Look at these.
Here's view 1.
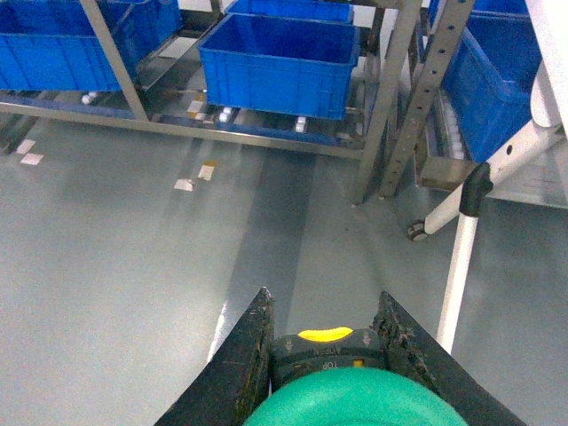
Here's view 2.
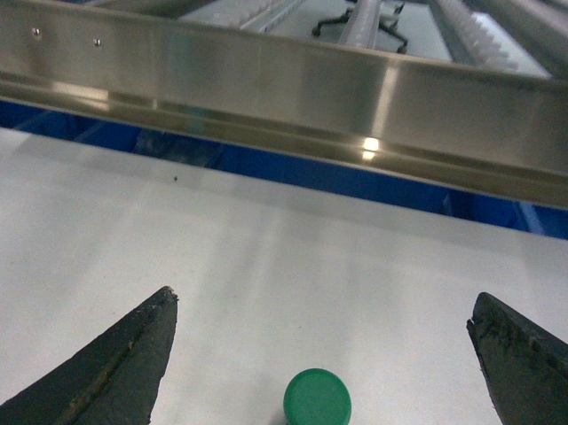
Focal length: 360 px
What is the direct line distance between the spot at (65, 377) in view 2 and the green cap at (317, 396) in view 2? About 15.3 cm
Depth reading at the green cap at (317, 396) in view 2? About 19.1 cm
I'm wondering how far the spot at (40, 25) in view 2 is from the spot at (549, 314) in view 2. About 50.3 cm
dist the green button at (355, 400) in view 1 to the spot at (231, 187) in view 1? About 120.0 cm
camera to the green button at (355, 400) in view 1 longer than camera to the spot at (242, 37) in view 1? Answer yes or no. No
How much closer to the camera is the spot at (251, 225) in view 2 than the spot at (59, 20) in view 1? 85.6 cm
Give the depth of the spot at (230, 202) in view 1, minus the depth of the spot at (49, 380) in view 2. 113.4 cm
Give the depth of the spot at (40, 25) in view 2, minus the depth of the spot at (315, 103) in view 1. -72.0 cm
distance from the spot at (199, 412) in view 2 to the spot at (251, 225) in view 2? About 17.4 cm
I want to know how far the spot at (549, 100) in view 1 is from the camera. About 51.6 cm
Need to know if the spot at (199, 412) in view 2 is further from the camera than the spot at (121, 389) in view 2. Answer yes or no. Yes
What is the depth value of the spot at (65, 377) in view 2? About 6.6 cm
